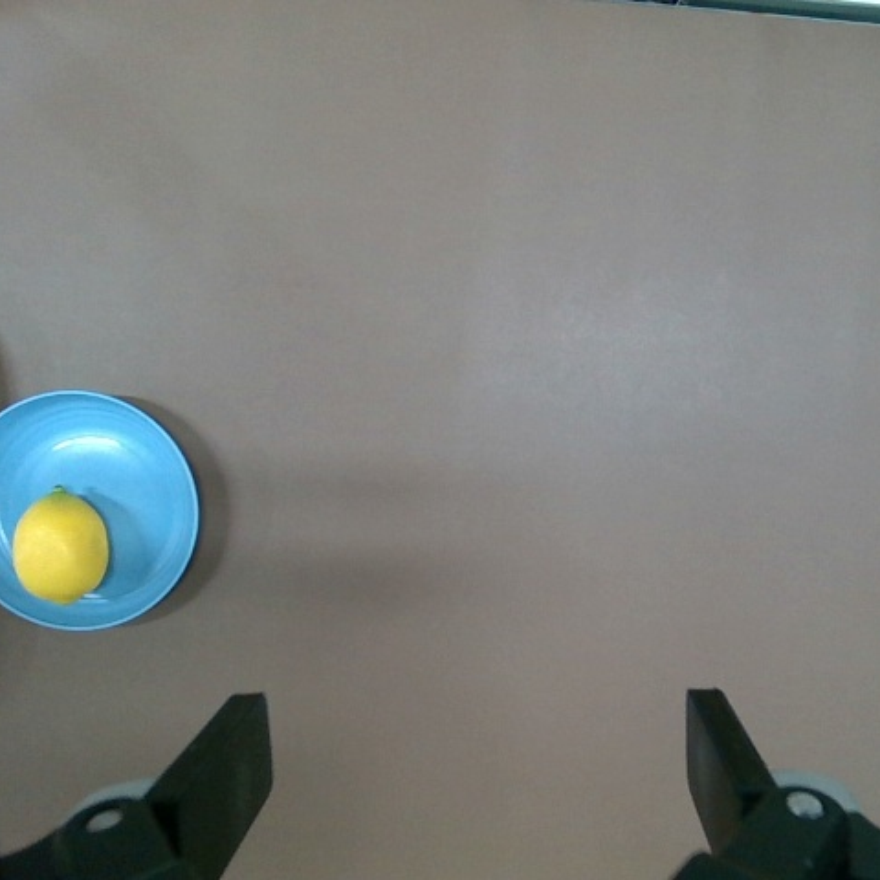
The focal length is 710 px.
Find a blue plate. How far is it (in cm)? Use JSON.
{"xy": [85, 440], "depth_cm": 58.4}
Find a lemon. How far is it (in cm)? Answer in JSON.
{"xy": [59, 539], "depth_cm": 53.3}
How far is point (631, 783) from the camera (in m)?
0.621
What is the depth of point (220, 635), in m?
0.606
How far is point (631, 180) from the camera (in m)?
0.591
